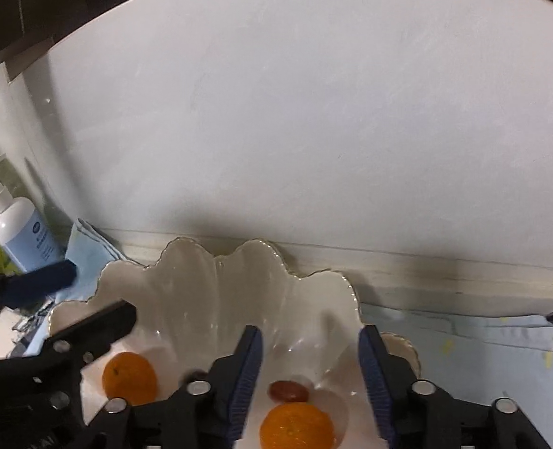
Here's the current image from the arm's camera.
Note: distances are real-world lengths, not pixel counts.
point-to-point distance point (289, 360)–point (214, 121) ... 16 cm
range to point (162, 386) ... 19 cm
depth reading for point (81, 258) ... 26 cm
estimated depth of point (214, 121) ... 16 cm
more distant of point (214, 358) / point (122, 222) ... Point (122, 222)
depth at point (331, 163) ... 16 cm
